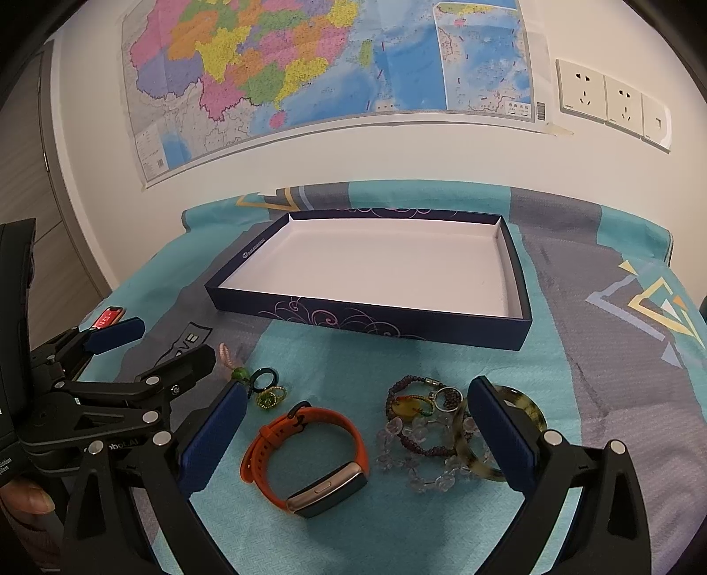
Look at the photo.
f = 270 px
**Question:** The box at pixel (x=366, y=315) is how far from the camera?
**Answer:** The camera is 20.0 cm from the box at pixel (x=366, y=315).

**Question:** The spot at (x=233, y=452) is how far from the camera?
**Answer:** The camera is 14.6 cm from the spot at (x=233, y=452).

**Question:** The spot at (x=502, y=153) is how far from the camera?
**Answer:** The camera is 30.8 cm from the spot at (x=502, y=153).

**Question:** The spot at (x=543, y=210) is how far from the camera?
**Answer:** The camera is 31.8 cm from the spot at (x=543, y=210).

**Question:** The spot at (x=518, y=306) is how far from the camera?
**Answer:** The camera is 18.9 cm from the spot at (x=518, y=306).

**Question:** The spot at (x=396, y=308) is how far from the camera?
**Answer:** The camera is 18.6 cm from the spot at (x=396, y=308).

